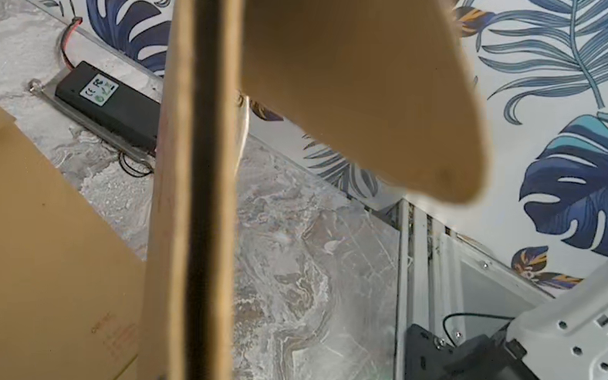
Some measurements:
<question>How far from the camera would you say pixel (189,69) is? Round it. Tell me briefly.</question>
<answer>Roughly 7 centimeters.</answer>
<question>Determine whether pixel (575,289) or pixel (328,249) is closer to the camera. Tell me briefly.</question>
<answer>It looks like pixel (575,289) is nearer.</answer>
<question>what is distance of pixel (502,343) to the camera
Round it. Tell me briefly.</question>
<answer>Roughly 51 centimeters.</answer>
<question>What's the z-distance of pixel (527,156) from the camera? Round it. Tell me briefly.</question>
<answer>75 centimeters or so.</answer>
<question>For this image, determine the depth of pixel (577,247). Round it. Tell me briefly.</question>
<answer>81 centimeters, roughly.</answer>
<question>Would pixel (508,277) be more than 50 centimeters from the camera in this shot?</question>
<answer>Yes.</answer>
